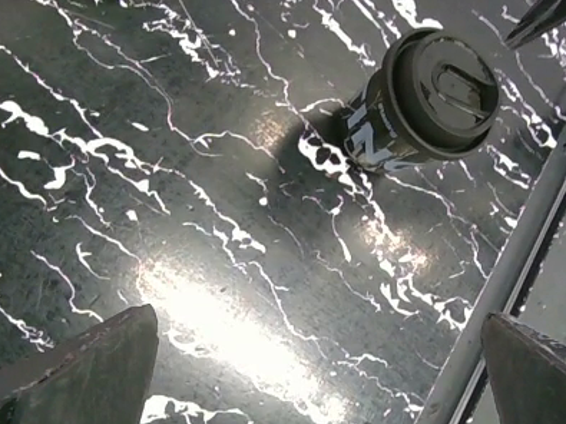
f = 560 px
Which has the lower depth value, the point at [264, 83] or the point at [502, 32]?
The point at [264, 83] sits closer.
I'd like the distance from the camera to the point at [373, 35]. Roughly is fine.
0.47 m from the camera.
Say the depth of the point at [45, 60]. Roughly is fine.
Depth: 0.37 m.
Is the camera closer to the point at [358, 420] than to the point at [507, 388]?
No.
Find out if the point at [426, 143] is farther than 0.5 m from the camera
No.
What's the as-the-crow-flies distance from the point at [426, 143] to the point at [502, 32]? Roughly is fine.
Best guess: 0.26 m.
